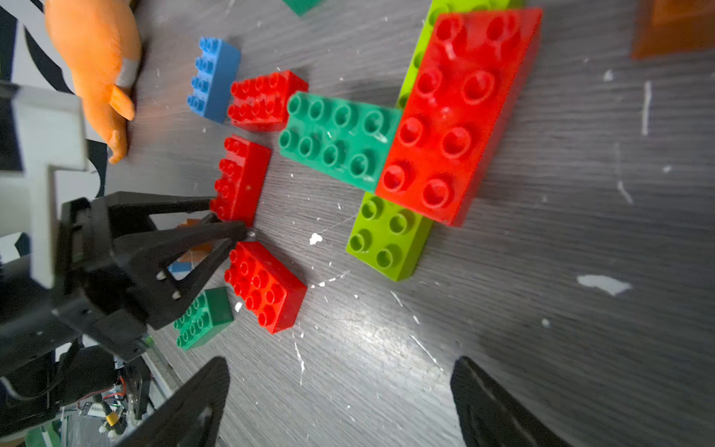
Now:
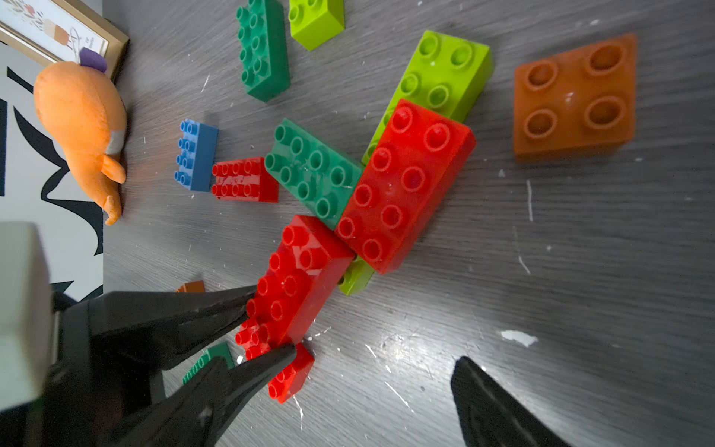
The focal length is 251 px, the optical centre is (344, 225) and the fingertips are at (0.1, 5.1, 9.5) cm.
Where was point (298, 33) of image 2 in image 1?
out of view
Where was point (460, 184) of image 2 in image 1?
[544, 94]
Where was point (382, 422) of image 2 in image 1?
[401, 380]
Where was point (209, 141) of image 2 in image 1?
[230, 63]
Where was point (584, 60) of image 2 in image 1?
out of view
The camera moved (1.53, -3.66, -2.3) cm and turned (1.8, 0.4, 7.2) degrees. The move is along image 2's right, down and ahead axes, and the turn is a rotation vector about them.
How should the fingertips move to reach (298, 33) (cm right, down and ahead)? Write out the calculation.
In image 1: out of view, so can't triangulate
Depth ≈ 16.9 cm
Right of the camera ≈ -3.1 cm
Down from the camera ≈ -12.1 cm
From the fingertips = (right, down, depth) − fingertips = (-3.1, -12.1, 16.9) − (0.1, 5.1, 9.5) = (-3.2, -17.2, 7.4) cm
Between the fingers? no
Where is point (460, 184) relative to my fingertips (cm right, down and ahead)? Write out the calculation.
In image 1: (544, 94)
Lens distortion: small
Corrected for the turn = (544, 94) rotated by (-1.8, -0.4, -7.2) degrees = (521, 81)
Shift in y = 81 − 184 = -103 px
Pixels from centre = 81 − 225 = -144 px
Depth = (focal length × move down − pixels from centre × move ahead) ÷ shift = (251 × (-3.66) − (-144) × (-2.3)) ÷ (-103) = (-918.66 − 331.2) ÷ (-103) = -1249.86 ÷ (-103) = 12.1 cm
Right of the camera ≈ 5.6 cm
Down from the camera ≈ -1.8 cm
From the fingertips = (right, down, depth) − fingertips = (5.6, -1.8, 12.1) − (0.1, 5.1, 9.5) = (5.5, -6.9, 2.6) cm
Between the fingers? no
